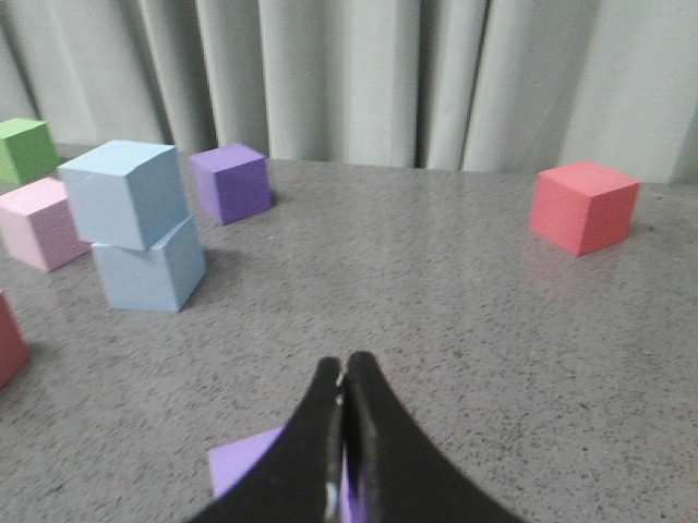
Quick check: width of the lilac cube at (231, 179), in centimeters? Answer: around 7.7 cm
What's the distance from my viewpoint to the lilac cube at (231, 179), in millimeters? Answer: around 547 mm
